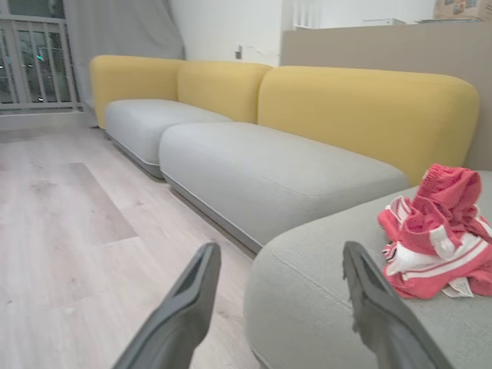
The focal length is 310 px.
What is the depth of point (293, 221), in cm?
90.8
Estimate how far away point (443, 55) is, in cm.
130.9
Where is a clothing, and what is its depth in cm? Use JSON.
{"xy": [444, 251], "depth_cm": 43.9}
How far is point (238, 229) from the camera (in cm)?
114.0
